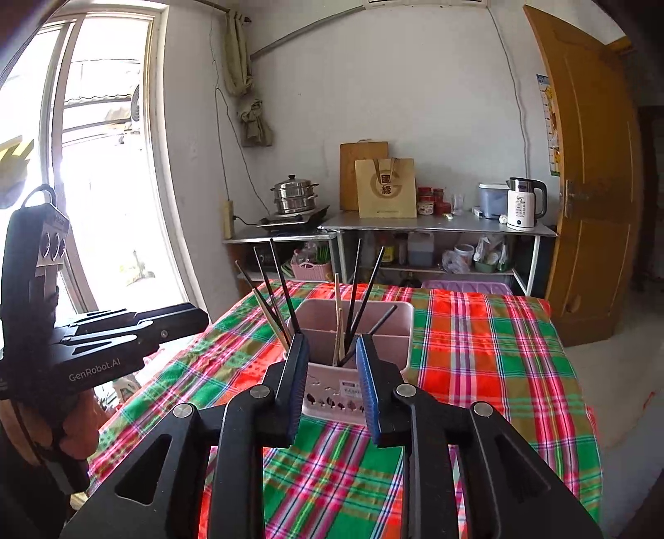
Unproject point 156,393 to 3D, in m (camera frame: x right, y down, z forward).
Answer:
(-0.322, 0.214, 0.357)

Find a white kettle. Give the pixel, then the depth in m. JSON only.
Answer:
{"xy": [523, 203], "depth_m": 0.850}

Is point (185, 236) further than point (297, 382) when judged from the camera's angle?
Yes

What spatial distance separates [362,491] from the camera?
209 millimetres

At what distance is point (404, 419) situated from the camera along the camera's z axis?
0.068 metres

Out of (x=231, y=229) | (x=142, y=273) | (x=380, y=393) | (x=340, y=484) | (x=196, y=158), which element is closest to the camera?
(x=380, y=393)

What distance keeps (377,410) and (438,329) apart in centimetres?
43.3

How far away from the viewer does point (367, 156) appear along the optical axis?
1408mm

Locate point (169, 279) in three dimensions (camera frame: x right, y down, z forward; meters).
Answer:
(-0.984, 0.008, 1.351)

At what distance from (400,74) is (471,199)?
2.901ft

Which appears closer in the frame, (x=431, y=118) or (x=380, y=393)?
(x=380, y=393)

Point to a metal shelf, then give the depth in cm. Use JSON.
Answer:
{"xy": [436, 224], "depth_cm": 111.4}

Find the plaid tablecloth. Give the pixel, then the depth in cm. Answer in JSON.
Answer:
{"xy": [490, 357], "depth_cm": 36.1}

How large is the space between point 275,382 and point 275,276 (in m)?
1.453

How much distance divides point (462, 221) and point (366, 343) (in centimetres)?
125.1

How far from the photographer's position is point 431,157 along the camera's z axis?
1.307 meters

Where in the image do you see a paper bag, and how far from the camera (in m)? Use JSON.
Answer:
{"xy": [386, 187], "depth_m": 1.233}

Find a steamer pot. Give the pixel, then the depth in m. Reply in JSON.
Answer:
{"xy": [295, 195], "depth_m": 1.384}

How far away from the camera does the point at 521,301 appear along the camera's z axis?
1.578ft

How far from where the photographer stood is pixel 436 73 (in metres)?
1.054

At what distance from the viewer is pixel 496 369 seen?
13.06 inches

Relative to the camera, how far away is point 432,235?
1385 mm
